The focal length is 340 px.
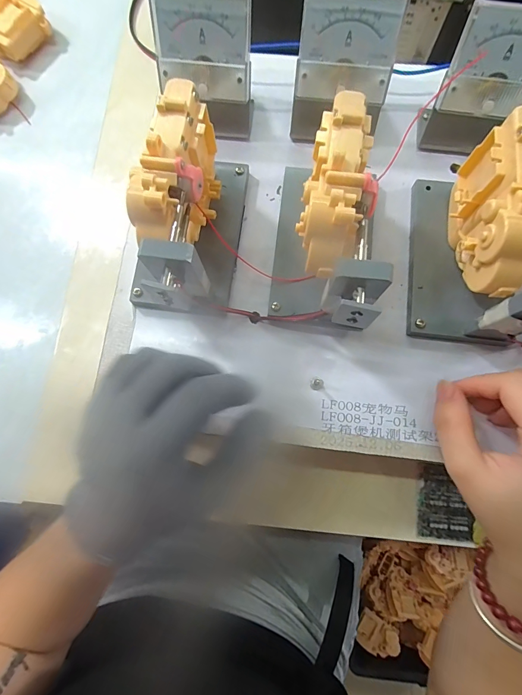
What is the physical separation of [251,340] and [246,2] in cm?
21.3

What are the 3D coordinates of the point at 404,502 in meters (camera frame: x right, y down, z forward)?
(0.119, 0.129, 0.284)

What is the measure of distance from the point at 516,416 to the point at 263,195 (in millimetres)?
224

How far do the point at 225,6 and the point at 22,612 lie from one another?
435 mm

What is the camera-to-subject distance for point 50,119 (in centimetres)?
42.0

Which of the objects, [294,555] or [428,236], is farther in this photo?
[294,555]

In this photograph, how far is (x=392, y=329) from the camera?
242 mm

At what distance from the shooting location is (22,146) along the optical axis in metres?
0.422

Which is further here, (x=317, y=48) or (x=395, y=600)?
(x=395, y=600)

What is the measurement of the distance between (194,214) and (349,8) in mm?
164

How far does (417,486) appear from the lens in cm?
28.7

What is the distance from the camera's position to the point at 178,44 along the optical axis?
0.763 feet

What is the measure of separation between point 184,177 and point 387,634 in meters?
0.965

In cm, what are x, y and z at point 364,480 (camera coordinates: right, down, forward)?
(8.7, 11.2, 28.8)

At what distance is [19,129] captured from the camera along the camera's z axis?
0.408 m

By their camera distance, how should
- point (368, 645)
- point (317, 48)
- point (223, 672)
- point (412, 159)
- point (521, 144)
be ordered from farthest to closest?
1. point (368, 645)
2. point (223, 672)
3. point (412, 159)
4. point (317, 48)
5. point (521, 144)

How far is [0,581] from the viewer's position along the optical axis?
26.4cm

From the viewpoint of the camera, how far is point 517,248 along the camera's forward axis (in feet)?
0.584

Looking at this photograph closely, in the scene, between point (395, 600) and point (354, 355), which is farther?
point (395, 600)

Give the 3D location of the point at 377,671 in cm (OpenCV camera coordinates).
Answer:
(24.8, 68.9, 72.7)

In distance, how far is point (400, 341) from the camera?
0.240 m

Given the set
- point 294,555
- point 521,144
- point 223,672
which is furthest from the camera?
point 294,555

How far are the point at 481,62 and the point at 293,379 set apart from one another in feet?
0.797
